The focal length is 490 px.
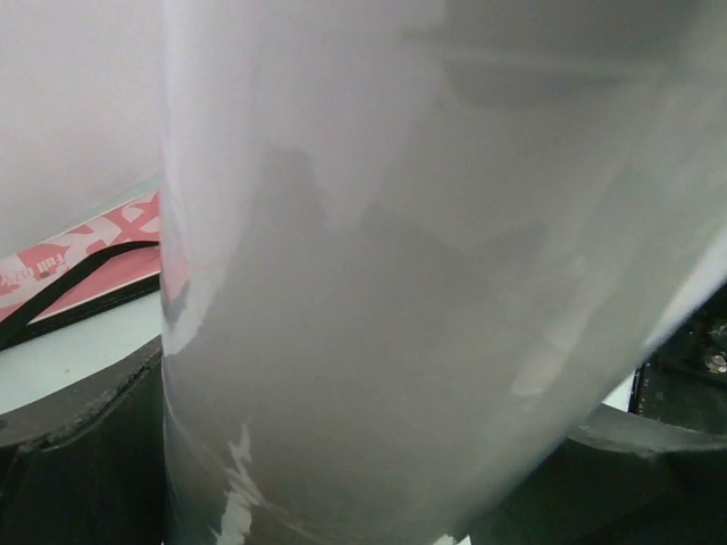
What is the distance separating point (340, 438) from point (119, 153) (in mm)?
799

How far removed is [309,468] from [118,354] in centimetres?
46.5

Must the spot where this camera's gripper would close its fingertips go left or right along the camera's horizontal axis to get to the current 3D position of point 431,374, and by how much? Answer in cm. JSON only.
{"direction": "right", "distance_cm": 2.1}

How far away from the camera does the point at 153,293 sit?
0.535 metres

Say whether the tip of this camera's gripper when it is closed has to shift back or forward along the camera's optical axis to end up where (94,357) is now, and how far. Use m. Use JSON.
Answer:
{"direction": "forward", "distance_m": 0.315}

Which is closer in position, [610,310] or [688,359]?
[610,310]

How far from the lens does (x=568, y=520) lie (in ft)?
0.231

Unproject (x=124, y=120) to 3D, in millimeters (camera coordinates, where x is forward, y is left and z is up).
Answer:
(729, 371, 235)

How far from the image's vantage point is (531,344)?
0.056 meters

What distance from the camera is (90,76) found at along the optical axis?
26.16 inches

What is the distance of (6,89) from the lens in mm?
575

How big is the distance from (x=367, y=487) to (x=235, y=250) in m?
0.038

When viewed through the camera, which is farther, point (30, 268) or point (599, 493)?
point (30, 268)

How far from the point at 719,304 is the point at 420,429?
481mm

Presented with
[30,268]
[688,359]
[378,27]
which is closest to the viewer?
[378,27]

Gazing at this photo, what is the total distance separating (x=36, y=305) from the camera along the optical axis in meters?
0.502

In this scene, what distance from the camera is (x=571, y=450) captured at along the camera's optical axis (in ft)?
0.227

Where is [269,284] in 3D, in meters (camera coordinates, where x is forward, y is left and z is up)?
(0.057, 0.011, -0.001)

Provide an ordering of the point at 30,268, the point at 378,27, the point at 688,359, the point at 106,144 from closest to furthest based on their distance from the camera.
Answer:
the point at 378,27 < the point at 688,359 < the point at 30,268 < the point at 106,144

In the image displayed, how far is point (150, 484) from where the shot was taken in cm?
9.7

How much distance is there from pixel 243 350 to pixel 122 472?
0.043 m

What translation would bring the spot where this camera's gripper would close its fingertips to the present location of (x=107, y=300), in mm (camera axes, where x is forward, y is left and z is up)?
(370, 270, -13)

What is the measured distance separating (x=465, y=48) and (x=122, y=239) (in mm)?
640

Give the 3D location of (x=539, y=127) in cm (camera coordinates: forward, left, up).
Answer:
(4.5, -1.6, 1.3)

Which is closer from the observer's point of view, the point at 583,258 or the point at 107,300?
the point at 583,258

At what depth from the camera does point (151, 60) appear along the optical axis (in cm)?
74.2

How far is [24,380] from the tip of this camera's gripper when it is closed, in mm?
436
